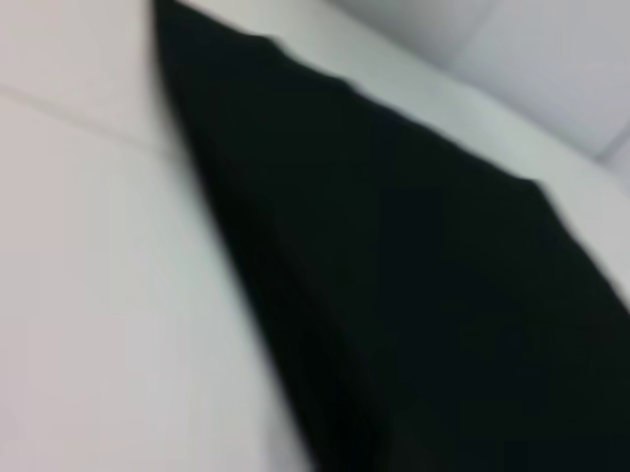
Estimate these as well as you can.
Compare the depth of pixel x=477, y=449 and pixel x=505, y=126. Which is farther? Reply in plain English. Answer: Pixel x=505, y=126 sits farther back.
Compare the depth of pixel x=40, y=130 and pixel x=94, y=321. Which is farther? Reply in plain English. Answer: Pixel x=40, y=130 sits farther back.
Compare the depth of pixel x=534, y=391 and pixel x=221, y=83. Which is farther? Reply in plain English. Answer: Pixel x=221, y=83 sits farther back.
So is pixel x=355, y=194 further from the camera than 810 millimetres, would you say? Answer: no
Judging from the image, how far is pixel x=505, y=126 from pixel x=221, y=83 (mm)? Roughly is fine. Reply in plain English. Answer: I'd say 570 millimetres.
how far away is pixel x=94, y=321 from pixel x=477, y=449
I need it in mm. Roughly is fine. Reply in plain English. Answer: Looks like 202 millimetres.
